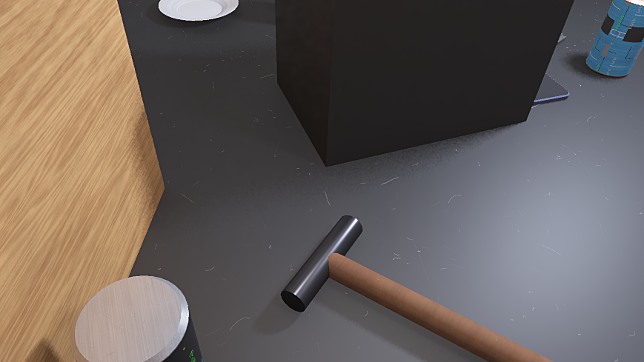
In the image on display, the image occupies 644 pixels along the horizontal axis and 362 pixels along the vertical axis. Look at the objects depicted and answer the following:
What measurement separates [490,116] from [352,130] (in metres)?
0.20

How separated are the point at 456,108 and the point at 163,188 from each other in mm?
367

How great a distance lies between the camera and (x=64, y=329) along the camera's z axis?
1.173 feet

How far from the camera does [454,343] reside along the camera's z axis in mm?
421

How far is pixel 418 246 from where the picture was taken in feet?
1.68

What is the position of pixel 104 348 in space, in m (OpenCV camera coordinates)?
(-0.134, 0.103, 0.300)

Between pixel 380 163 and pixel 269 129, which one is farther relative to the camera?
pixel 269 129

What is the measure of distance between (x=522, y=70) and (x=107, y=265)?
0.52 metres

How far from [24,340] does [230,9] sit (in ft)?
2.29

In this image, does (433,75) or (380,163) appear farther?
(380,163)

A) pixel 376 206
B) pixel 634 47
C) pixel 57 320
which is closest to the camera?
pixel 57 320

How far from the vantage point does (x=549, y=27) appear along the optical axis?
0.58m

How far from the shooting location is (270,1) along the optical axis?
939 millimetres

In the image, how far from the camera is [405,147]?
2.051 ft

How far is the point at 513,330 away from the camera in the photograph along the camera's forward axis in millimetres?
443

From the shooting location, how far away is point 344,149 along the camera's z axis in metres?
0.59

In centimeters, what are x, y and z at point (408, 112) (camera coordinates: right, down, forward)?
(10.4, -8.3, 58.5)
